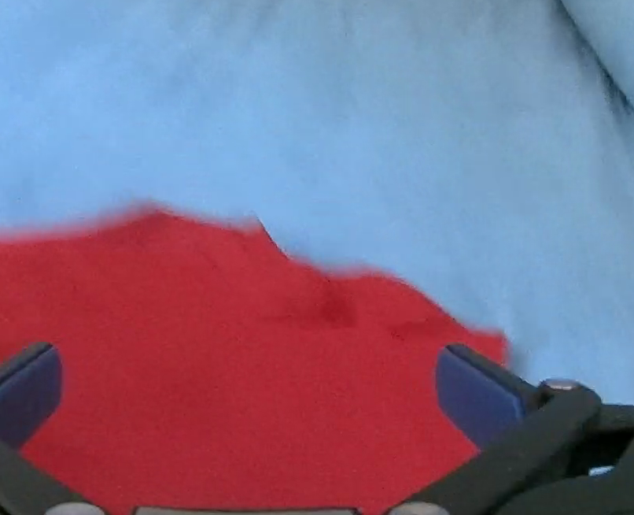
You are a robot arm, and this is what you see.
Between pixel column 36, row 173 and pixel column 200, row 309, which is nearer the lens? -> pixel column 200, row 309
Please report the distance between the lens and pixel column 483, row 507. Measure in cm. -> 6.5 centimeters
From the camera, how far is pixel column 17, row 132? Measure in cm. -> 56.3 centimeters
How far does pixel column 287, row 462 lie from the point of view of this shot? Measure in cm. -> 31.8 centimeters
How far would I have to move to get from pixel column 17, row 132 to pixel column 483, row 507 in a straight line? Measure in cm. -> 62.0 centimeters
